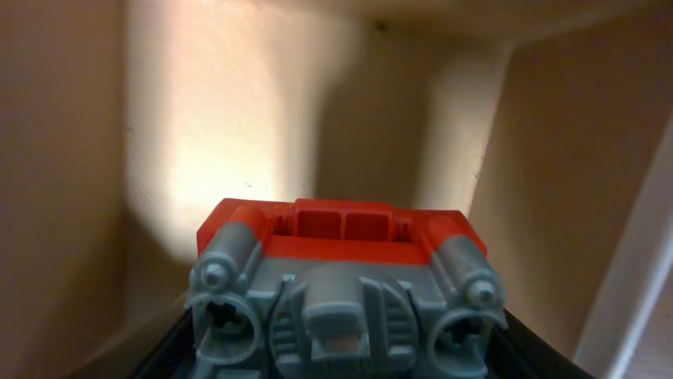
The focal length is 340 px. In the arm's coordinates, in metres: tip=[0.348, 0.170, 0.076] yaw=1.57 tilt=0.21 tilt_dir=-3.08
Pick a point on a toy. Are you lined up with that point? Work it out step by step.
Toy: pixel (347, 288)
Spot straight below the gripper: (336, 219)
Error right in the image ≈ 0.003 m
Error up in the image ≈ 0.023 m (measured in the arm's xy plane; from this camera angle, the point appears below the landing spot)
Image right, in the arm's axes = (cos(yaw), sin(yaw)) = (cos(1.57), sin(1.57)) = (0.001, 1.000)
Image up, in the arm's axes = (-sin(yaw), cos(yaw)) = (-1.000, 0.001)
Move = error right · image right + error up · image up = 0.003 · (0.001, 1.000) + 0.023 · (-1.000, 0.001) = (-0.023, 0.003) m
Goal = tip + move = (0.348, 0.170) + (-0.023, 0.003) = (0.325, 0.173) m
Distance to move = √((-0.023)² + 0.003²) = 0.023 m
Lined up (within 0.02 m)? 0.023 ≥ 0.02, so no
